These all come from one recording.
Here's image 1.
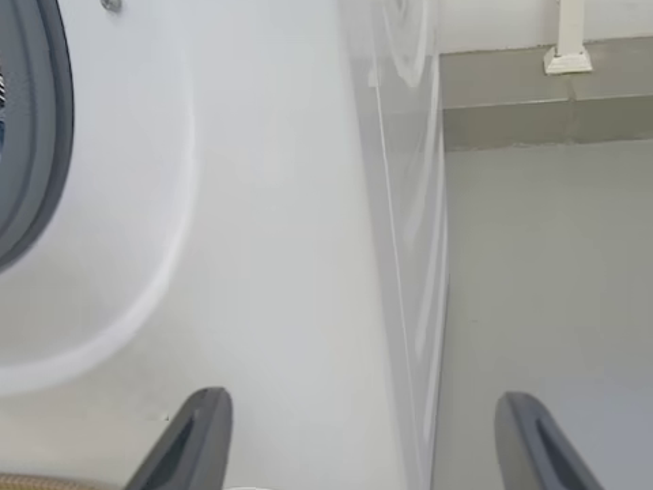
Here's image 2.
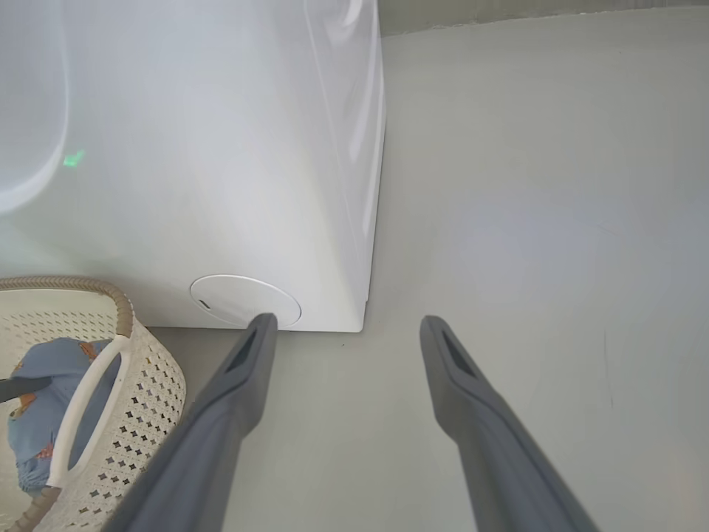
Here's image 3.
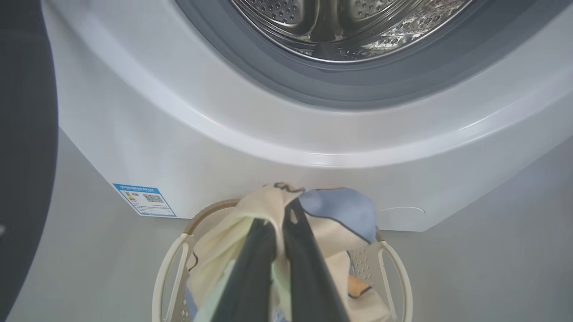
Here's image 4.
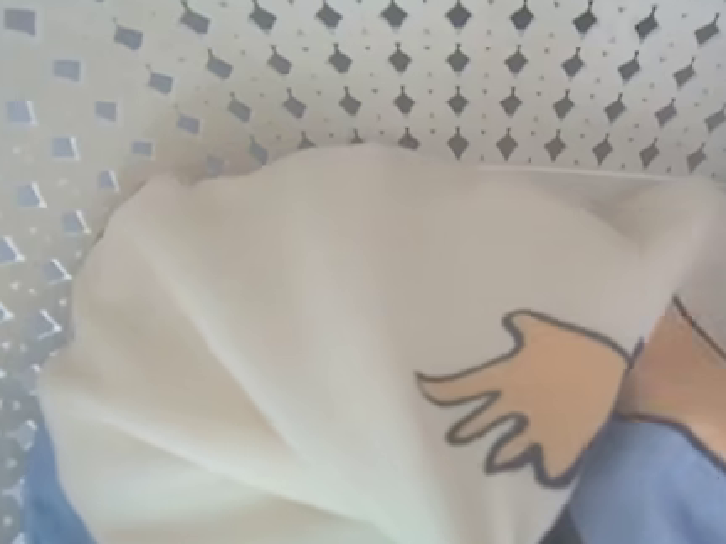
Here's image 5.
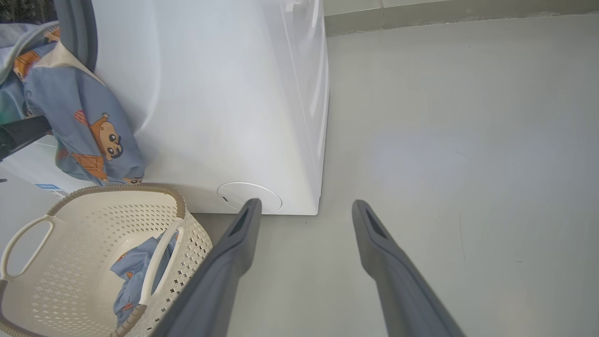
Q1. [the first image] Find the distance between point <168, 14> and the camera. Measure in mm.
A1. 277 millimetres

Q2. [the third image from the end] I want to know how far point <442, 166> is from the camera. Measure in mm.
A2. 275 millimetres

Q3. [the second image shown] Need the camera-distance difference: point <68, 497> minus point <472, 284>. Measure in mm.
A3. -193 millimetres

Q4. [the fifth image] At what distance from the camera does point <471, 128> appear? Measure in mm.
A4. 470 millimetres

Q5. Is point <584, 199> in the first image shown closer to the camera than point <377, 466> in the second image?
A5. no

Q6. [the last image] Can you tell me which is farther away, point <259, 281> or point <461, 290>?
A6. point <259, 281>

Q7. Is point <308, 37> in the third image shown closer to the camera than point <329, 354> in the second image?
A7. no

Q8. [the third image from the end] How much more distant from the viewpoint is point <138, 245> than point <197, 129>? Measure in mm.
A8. 167 millimetres

